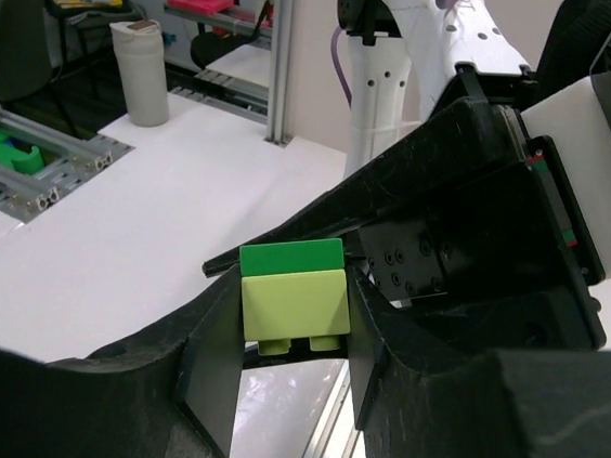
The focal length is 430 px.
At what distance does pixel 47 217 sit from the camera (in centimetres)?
64.8

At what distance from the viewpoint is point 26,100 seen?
1.878 m

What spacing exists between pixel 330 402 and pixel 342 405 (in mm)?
18

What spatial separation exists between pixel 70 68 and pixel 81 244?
8.397 ft

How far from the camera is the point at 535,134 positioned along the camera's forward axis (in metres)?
0.135

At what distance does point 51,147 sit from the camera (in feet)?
2.477

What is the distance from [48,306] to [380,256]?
1.657ft

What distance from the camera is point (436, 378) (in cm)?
4.1

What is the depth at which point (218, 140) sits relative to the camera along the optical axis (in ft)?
2.770

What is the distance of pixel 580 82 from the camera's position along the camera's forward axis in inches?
4.82

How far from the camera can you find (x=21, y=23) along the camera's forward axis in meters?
1.511

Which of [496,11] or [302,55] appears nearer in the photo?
[496,11]

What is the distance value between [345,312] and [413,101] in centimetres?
64.6

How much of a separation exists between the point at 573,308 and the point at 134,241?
2.004 feet

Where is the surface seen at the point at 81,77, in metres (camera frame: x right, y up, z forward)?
(-1.409, 0.955, 2.662)

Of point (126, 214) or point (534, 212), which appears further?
point (126, 214)

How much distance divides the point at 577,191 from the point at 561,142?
16mm

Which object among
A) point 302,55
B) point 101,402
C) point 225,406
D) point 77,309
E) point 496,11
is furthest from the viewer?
point 302,55

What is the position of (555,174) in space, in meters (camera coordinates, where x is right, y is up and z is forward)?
(0.077, 0.017, 0.129)

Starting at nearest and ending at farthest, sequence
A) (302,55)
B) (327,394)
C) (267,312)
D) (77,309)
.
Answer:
(267,312) < (327,394) < (77,309) < (302,55)

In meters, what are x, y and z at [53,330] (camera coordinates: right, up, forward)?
(-0.305, -0.123, 0.518)

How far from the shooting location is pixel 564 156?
12.9 cm

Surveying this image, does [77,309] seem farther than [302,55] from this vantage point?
No
